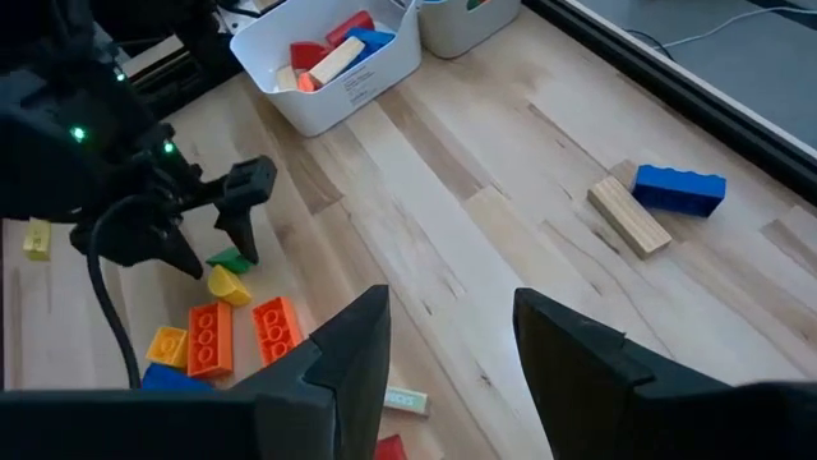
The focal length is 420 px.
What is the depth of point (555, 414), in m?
0.08
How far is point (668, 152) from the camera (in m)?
0.38
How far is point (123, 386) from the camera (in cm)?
39.6
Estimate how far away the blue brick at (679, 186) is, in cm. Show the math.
Actual span ≈ 3.4 cm
Edges: (675, 211), (682, 172)
Apparent span = √((682 - 675)² + (211 - 172)²) = 40 px
Depth = focal length × actual span / apparent span = 420 × 3.4 / 40 = 35.7 cm
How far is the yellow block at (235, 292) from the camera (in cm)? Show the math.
Actual span ≈ 4.4 cm
Edges: (210, 276), (250, 301)
Apparent span = √((250 - 210)² + (301 - 276)²) = 47 px
Depth = focal length × actual span / apparent span = 420 × 4.4 / 47 = 39.3 cm
